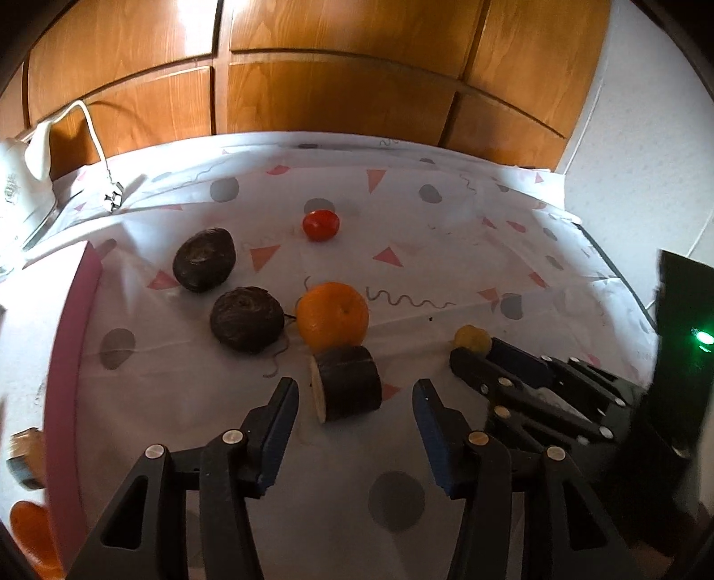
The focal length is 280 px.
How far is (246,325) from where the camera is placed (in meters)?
0.137

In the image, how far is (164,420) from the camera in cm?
10.3

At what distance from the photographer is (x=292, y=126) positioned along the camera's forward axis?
0.360m

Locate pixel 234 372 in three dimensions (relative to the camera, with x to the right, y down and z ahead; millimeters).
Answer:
(-66, 44, 133)

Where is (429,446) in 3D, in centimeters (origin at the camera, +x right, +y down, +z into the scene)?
(2.5, 5.3, 8.0)

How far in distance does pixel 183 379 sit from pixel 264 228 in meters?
0.147

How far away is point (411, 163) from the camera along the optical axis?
0.382 m

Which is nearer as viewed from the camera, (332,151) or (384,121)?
(332,151)

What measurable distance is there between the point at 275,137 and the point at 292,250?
241mm

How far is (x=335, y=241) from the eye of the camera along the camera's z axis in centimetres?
23.4

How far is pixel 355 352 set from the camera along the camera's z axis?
0.126 metres

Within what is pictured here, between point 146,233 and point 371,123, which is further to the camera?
point 371,123

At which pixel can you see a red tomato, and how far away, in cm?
(320, 224), 22.1 cm

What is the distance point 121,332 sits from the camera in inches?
5.03

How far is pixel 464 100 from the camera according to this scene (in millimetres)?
380

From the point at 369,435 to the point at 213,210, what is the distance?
232 millimetres

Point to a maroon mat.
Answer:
[68,380]

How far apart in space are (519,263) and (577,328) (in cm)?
9.8

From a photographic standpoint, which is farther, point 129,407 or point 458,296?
point 458,296
